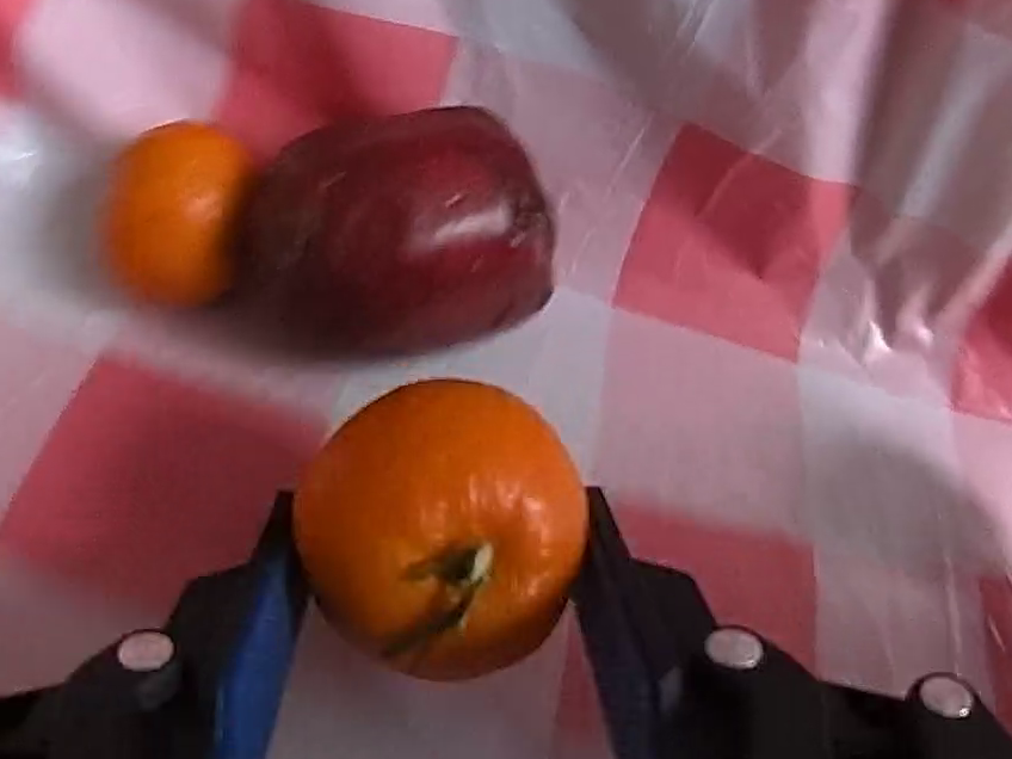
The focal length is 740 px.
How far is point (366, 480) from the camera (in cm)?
9.5
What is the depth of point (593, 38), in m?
0.15
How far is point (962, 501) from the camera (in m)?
0.16
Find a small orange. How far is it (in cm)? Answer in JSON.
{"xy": [443, 506], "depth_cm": 9.0}
